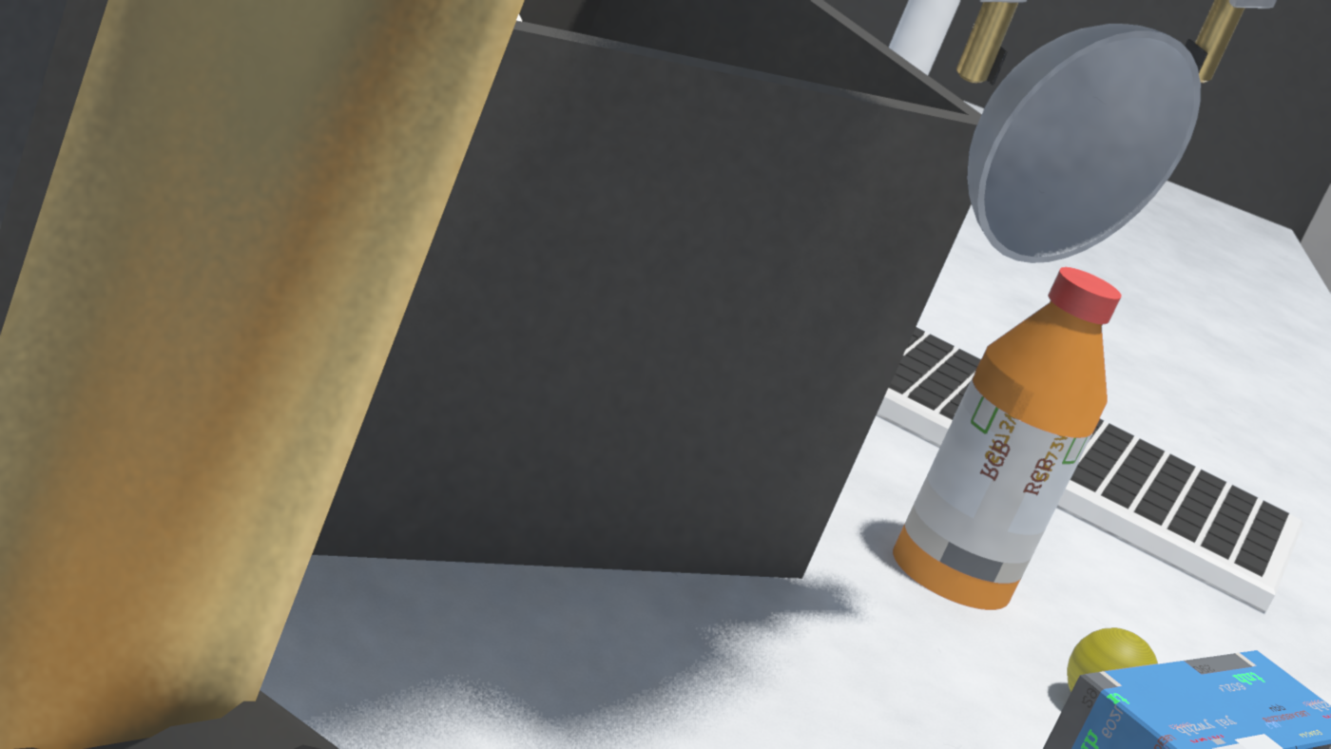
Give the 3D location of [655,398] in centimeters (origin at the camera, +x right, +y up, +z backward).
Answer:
(-0.4, -1.0, -96.4)

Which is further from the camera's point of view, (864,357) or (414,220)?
(864,357)

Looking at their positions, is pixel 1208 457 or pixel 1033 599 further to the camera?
pixel 1208 457

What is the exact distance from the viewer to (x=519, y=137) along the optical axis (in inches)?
34.09

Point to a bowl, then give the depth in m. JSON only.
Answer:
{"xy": [1081, 140], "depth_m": 0.972}

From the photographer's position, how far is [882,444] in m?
1.248

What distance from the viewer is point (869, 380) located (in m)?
1.019

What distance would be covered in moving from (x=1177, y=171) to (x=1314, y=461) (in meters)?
0.613

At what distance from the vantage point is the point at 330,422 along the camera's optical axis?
1.658 ft

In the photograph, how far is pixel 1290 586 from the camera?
1.282m

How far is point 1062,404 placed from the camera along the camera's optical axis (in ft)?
3.487

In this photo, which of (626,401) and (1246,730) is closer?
(1246,730)

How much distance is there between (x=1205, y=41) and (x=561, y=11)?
36.8 centimetres

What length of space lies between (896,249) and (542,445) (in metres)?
0.170

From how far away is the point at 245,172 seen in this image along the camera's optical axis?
46.8 centimetres

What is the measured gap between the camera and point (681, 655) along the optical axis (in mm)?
954

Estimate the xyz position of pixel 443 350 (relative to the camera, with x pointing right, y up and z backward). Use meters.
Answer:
(-0.083, 0.009, -0.898)

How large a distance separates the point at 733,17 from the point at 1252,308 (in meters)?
0.788
